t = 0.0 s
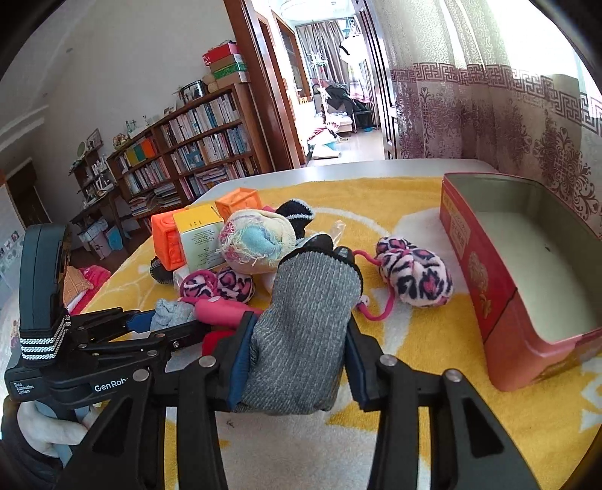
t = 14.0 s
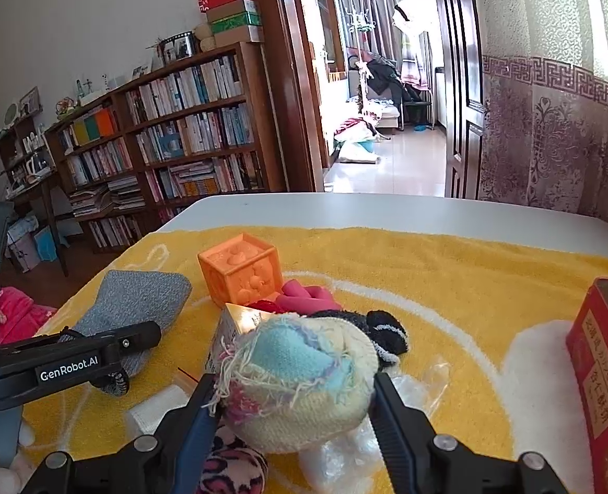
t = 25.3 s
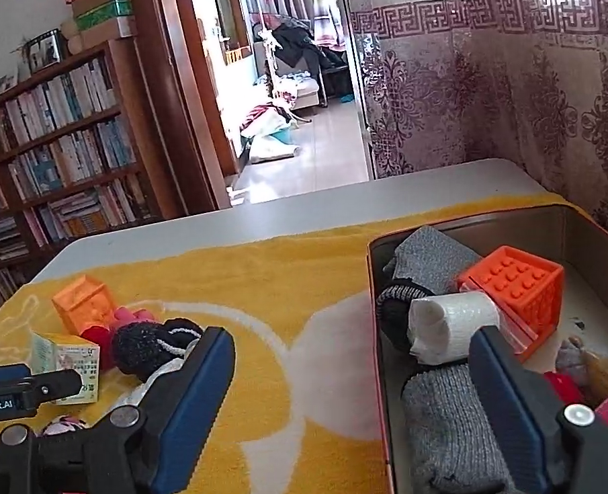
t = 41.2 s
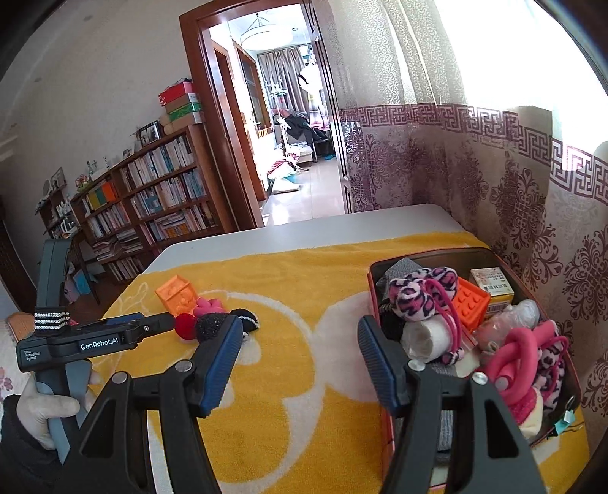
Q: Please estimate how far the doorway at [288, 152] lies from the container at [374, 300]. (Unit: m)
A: 4.029 m
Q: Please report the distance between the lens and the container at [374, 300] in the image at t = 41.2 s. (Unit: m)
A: 0.215 m
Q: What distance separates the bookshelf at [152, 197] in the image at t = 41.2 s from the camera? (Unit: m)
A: 1.502 m
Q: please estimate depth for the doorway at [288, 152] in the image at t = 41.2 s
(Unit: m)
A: 3.753 m
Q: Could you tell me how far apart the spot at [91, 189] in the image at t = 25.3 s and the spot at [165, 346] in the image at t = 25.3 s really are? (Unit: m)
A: 1.616 m
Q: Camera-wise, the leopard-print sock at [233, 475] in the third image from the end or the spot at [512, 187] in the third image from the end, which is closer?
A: the leopard-print sock at [233, 475] in the third image from the end
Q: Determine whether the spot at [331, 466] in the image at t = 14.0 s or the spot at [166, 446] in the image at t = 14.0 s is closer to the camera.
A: the spot at [166, 446] in the image at t = 14.0 s
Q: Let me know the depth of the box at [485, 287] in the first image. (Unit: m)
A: 0.127 m
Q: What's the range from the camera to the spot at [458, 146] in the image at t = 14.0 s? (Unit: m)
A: 1.259 m
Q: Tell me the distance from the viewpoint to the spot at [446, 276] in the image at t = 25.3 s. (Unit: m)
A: 0.266 m
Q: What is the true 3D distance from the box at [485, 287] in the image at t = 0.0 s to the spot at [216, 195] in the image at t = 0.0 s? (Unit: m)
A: 0.601 m
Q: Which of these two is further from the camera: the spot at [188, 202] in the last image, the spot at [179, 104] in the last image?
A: the spot at [188, 202] in the last image
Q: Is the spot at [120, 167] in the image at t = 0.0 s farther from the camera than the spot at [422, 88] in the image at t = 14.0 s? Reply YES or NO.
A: NO
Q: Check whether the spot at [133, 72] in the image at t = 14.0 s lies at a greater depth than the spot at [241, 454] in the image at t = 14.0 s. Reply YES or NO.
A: YES
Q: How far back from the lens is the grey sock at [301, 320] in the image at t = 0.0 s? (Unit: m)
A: 0.097 m
